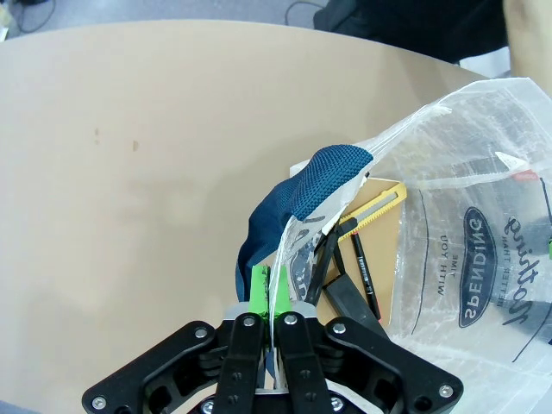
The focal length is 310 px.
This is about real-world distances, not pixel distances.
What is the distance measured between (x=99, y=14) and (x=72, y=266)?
144.5 cm

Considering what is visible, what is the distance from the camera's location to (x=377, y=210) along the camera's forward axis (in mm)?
408

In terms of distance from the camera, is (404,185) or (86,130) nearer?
(86,130)

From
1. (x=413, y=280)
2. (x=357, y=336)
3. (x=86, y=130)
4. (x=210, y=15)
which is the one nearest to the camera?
(x=357, y=336)

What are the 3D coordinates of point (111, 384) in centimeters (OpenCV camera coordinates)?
(-4.8, 5.1, 7.3)

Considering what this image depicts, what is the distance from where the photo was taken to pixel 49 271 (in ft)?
1.091

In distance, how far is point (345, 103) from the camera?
0.415 m

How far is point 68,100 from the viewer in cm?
33.9

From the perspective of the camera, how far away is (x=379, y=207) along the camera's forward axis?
1.339ft

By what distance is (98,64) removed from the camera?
347mm

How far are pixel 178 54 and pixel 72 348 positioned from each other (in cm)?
42.7

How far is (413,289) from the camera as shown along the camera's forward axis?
0.397 m

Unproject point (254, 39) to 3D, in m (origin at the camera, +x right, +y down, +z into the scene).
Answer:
(-0.030, -0.240, 0.390)

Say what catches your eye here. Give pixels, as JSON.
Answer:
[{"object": "navy strap", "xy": [310, 185]}]

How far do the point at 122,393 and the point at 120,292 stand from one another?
32.5 centimetres

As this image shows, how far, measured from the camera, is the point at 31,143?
327 mm

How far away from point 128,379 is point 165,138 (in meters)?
0.336

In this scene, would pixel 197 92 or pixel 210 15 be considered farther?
pixel 210 15
